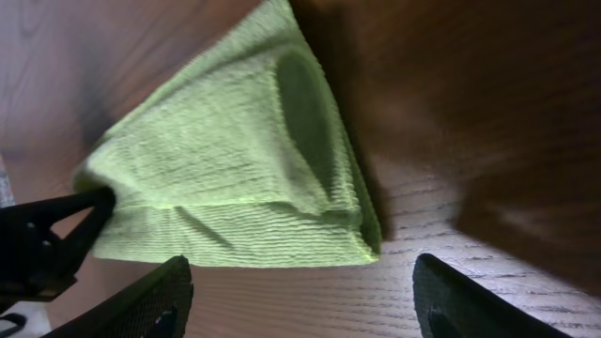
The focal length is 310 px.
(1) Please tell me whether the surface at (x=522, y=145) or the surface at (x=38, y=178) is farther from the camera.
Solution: The surface at (x=38, y=178).
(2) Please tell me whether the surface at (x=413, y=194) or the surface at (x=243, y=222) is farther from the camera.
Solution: The surface at (x=243, y=222).
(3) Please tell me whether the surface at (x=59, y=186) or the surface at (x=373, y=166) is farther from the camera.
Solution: The surface at (x=59, y=186).
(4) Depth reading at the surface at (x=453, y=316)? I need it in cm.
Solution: 7.3 centimeters.
